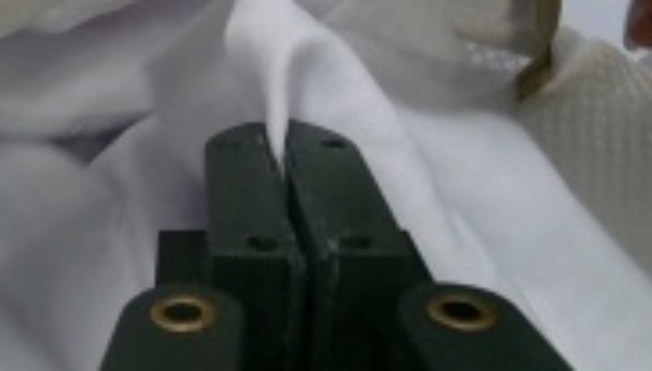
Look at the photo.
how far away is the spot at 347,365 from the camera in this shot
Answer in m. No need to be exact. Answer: about 0.08 m
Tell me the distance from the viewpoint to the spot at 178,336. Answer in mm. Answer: about 67 mm
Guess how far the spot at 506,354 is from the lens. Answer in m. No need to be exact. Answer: about 0.07 m
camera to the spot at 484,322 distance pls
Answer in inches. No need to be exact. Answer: about 3 in
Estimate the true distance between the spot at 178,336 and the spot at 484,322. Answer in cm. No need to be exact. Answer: about 3 cm
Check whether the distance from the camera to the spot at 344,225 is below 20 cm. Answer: yes
